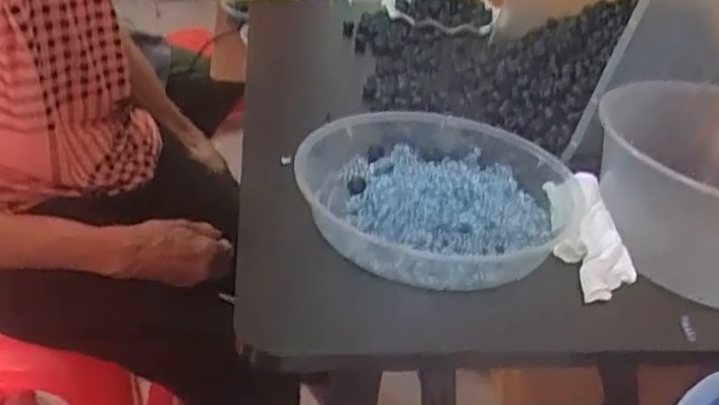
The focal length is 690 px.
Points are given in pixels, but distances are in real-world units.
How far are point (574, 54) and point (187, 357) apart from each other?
1.859 ft

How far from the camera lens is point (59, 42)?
2.215ft

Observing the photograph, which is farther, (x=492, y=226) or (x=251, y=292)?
(x=492, y=226)

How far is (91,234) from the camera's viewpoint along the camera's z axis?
0.682 meters

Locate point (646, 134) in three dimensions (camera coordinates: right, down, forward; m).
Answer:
(0.261, -0.062, 0.626)

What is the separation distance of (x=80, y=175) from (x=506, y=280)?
0.504 metres

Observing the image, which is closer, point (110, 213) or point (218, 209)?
point (110, 213)

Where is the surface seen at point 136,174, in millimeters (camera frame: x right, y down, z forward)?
(-266, -33, 821)

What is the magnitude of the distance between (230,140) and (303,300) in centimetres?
181.6

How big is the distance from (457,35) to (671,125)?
0.415 m

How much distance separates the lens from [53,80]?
692 millimetres

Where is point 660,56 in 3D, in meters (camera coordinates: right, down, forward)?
(0.291, -0.141, 0.664)

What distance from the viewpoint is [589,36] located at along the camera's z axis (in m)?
0.842

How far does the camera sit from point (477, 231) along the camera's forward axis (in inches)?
20.76

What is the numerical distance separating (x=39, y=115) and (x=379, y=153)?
0.328 meters

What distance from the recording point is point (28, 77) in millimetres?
629

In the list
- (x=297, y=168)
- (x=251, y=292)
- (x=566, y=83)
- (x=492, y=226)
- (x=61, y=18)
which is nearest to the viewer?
(x=251, y=292)

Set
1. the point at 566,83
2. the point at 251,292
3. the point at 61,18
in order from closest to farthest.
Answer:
1. the point at 251,292
2. the point at 61,18
3. the point at 566,83

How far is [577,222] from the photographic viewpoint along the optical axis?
1.787ft

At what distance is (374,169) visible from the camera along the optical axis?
2.056 feet

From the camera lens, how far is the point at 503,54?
0.879 m

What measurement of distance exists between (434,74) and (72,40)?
1.449 feet

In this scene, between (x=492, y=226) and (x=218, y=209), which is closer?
(x=492, y=226)
